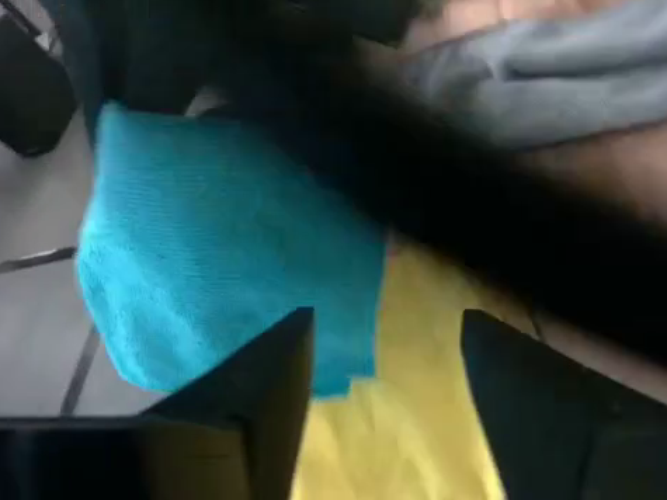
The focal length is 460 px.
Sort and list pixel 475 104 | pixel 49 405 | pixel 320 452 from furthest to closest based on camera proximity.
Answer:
pixel 49 405 > pixel 475 104 > pixel 320 452

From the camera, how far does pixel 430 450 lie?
0.777ft

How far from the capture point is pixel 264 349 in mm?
81

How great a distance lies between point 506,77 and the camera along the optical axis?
336mm

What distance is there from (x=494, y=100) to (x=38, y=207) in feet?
8.951

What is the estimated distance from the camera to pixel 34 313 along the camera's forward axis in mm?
1962

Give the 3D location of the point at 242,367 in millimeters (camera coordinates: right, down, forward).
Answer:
(-15, 19, 74)

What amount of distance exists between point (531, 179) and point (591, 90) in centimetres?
7.1

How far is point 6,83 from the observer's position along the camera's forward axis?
2.572m

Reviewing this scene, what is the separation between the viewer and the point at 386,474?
0.240 meters

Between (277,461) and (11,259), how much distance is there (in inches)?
106.84

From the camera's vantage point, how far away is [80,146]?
8.796ft

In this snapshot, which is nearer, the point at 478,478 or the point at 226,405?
the point at 226,405

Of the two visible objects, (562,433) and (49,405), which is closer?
(562,433)

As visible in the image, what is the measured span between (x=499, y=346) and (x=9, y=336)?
92.33 inches

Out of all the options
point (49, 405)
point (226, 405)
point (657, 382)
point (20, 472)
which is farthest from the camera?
point (49, 405)

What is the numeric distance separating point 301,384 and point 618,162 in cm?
28.7

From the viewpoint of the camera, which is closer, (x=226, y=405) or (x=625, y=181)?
(x=226, y=405)

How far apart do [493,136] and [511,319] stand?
0.474 feet

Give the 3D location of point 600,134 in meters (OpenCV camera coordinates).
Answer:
(0.184, -0.080, 0.303)

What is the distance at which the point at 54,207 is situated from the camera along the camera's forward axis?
241.0cm

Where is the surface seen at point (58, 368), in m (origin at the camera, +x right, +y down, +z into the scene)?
(-1.010, 0.437, 1.708)

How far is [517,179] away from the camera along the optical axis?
31.1 cm
